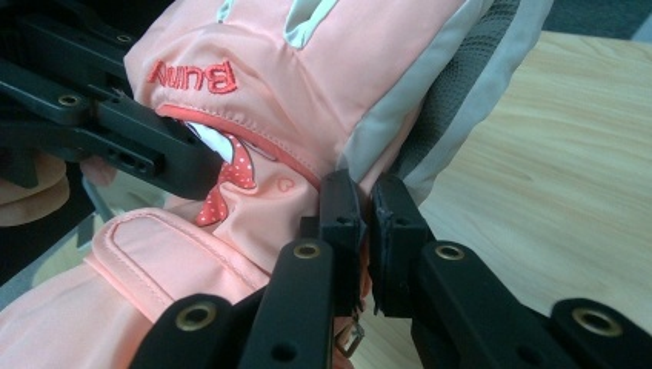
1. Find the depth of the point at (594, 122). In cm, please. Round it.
29 cm
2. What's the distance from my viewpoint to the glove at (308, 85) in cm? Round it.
9 cm
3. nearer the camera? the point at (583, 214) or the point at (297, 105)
The point at (297, 105)
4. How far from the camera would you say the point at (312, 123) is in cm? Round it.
10 cm
